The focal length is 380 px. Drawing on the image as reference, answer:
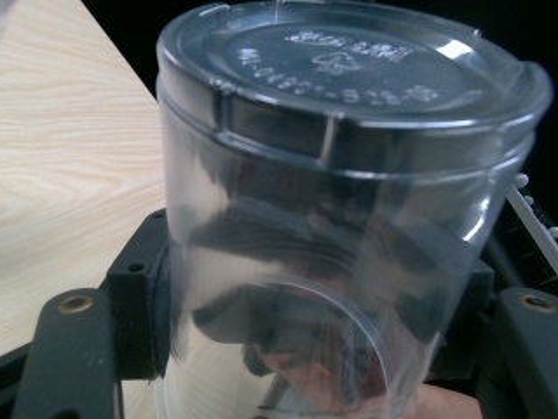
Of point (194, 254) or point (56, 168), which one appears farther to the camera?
point (56, 168)

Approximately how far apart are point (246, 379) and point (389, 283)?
3.2 centimetres

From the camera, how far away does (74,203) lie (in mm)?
285

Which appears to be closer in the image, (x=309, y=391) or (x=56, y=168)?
(x=309, y=391)

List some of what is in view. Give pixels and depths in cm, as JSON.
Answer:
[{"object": "cup", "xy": [330, 227], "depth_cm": 5.7}]

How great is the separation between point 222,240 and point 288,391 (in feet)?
0.106

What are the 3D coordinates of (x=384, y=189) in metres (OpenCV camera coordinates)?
(0.014, -0.003, 0.054)

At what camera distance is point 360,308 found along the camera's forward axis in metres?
0.064

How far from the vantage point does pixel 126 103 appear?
0.454 meters

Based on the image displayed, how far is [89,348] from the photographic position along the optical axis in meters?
0.056

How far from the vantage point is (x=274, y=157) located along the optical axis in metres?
0.053

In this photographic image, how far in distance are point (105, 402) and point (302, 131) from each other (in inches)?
1.74

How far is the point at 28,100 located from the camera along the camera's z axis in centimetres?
31.3

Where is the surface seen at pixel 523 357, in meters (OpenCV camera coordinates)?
(0.038, 0.023, 0.062)

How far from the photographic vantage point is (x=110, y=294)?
2.76 inches

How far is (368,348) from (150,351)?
0.042m

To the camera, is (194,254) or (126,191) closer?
(194,254)

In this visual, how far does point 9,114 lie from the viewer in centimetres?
28.3
